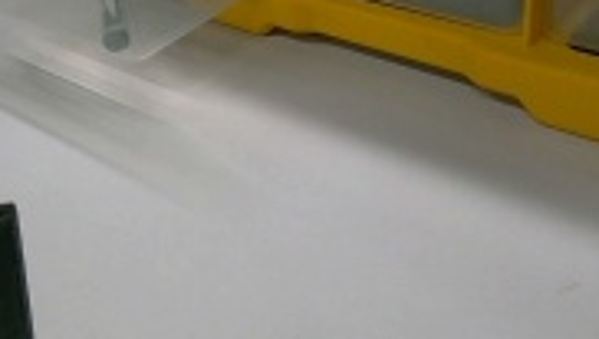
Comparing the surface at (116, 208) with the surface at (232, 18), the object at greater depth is the surface at (232, 18).
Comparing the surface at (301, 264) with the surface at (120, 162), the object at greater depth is the surface at (120, 162).
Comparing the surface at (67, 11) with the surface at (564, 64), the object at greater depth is the surface at (67, 11).
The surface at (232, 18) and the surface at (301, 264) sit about 0.17 m from each other.
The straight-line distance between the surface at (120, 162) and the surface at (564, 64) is 0.17 m.
